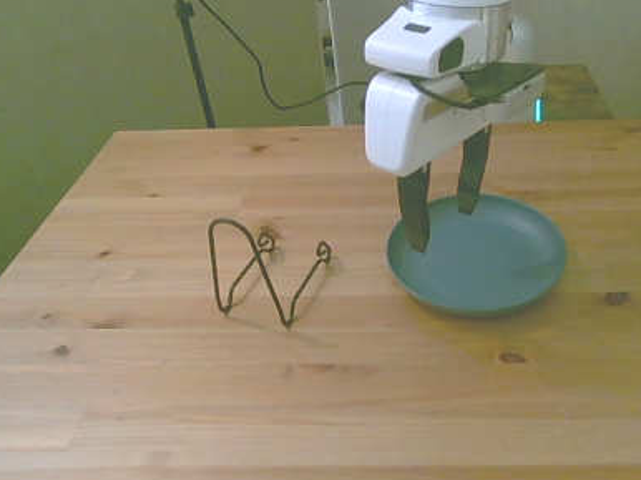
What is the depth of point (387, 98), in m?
0.494
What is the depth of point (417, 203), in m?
0.565
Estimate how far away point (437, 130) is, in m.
0.538
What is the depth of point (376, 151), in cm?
51.1
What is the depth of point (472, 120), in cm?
58.3
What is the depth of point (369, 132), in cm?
51.0
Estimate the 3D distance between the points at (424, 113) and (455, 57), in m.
0.052
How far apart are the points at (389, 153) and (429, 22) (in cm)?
10.7
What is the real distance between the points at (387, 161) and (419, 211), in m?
0.079
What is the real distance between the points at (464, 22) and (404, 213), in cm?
17.9
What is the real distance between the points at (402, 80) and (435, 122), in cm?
5.6
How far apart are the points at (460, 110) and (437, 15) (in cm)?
9.2
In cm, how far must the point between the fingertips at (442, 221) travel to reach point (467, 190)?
4.4
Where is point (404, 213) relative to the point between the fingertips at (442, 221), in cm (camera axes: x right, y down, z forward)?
-3.7, -1.1, -4.8
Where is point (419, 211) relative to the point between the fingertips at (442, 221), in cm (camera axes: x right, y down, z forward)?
-2.4, -1.3, -6.1
